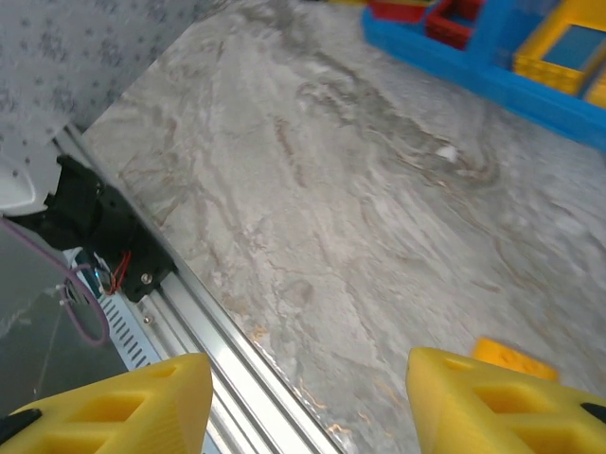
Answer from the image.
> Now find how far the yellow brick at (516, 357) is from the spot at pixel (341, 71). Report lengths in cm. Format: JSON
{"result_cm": 39}
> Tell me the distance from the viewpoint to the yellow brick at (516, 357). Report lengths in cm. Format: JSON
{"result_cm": 29}
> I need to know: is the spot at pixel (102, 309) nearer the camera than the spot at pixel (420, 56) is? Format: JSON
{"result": false}
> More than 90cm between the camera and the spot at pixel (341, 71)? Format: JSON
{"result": false}
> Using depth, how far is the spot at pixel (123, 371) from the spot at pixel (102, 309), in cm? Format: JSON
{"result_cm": 9}
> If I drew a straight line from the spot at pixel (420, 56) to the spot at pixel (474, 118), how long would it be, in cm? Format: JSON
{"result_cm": 9}
